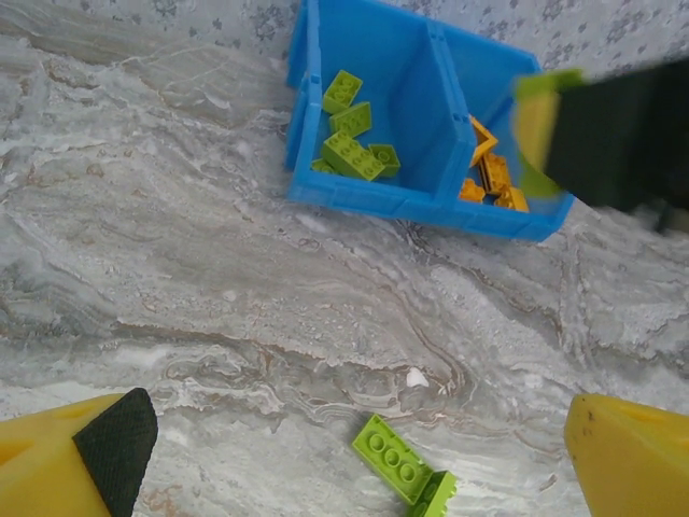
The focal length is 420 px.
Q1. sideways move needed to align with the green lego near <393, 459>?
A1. 31 mm to the right

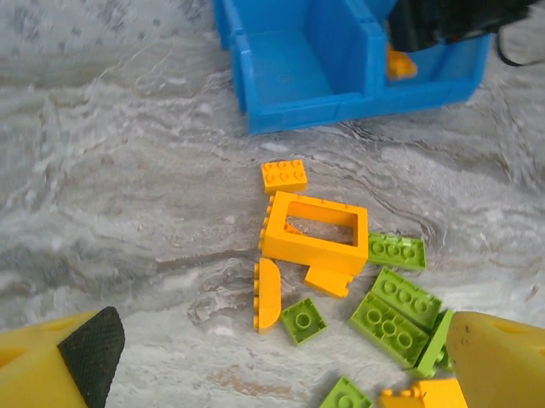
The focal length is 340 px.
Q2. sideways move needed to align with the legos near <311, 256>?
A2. 29 mm to the right

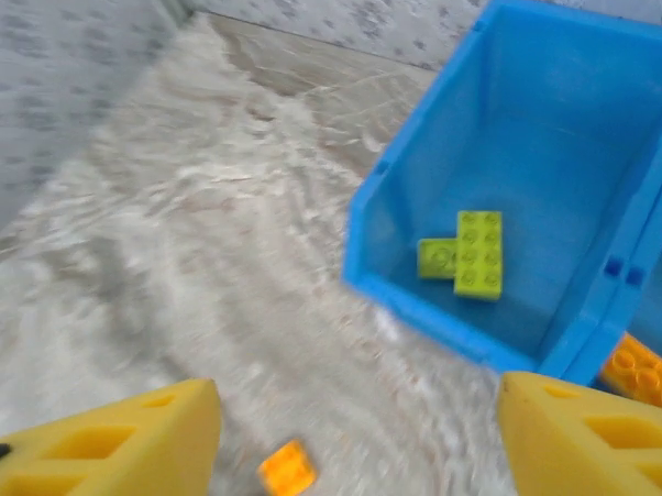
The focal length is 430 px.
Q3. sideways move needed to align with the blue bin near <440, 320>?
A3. 57 mm to the right

